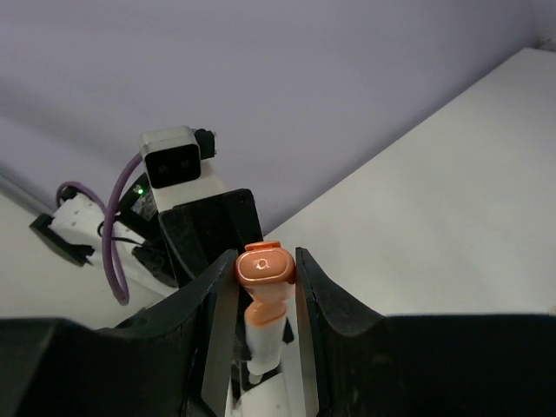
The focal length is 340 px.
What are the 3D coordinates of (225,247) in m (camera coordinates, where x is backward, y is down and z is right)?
(-0.263, 0.028, -0.041)

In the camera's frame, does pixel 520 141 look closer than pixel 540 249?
No

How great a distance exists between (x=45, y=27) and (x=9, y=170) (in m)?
0.305

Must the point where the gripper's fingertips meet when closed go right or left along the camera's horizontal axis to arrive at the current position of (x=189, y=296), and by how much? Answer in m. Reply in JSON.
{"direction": "left", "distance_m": 0.018}

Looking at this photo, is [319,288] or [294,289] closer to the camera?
[319,288]

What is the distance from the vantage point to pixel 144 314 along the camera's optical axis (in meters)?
0.080

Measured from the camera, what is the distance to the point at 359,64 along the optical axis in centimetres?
67.8

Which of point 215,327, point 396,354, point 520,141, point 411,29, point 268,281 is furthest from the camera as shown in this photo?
point 411,29

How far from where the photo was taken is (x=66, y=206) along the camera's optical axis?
492 mm

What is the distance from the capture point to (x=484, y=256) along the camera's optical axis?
0.456 m

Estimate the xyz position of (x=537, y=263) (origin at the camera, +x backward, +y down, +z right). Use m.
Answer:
(-0.409, 0.064, 0.311)

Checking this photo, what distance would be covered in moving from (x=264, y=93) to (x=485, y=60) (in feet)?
1.521

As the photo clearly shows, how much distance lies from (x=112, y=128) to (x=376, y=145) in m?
0.563

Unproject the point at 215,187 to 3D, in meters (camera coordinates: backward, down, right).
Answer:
(-0.291, -0.020, -0.054)

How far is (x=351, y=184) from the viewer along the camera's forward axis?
2.463ft

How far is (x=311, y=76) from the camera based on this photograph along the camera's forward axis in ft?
2.228

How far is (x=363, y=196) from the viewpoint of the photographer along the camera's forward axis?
0.697 meters

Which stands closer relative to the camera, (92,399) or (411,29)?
(92,399)

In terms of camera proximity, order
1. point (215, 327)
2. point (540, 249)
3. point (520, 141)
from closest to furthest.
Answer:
point (215, 327) → point (540, 249) → point (520, 141)

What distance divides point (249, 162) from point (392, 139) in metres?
0.326

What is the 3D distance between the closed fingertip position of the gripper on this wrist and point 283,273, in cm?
2.4

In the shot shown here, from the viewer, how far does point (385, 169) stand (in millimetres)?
710

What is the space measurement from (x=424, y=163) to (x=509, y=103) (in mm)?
178

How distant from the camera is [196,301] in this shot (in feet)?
0.287

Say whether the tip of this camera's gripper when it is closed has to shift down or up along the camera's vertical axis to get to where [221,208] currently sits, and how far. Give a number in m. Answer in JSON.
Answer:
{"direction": "up", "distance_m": 0.021}

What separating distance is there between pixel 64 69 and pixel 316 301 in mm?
709

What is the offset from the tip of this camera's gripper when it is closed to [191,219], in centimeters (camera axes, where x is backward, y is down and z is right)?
(-11.1, -1.3, -6.1)
